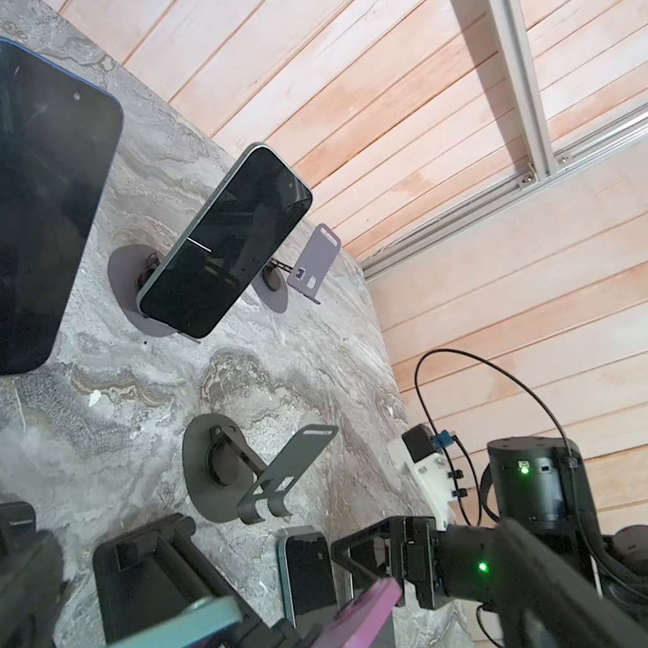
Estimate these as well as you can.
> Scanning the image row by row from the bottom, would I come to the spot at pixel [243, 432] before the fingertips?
No.
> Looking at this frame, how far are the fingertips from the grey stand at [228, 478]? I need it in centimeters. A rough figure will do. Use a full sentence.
The straight-line distance between the gripper tips and the grey stand at [228, 478] is 27 centimeters.
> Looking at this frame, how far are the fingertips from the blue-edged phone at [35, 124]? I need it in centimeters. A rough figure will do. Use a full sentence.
The straight-line distance between the gripper tips and the blue-edged phone at [35, 124] is 18 centimeters.
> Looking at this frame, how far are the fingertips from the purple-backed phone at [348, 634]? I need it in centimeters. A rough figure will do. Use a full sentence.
The straight-line distance between the gripper tips and the purple-backed phone at [348, 634] is 12 centimeters.
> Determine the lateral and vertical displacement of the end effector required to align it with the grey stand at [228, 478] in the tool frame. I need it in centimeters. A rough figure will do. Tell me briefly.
You'd move 4 centimeters to the left and 19 centimeters down.
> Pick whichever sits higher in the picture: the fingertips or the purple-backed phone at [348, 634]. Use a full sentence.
The fingertips are higher in the picture.
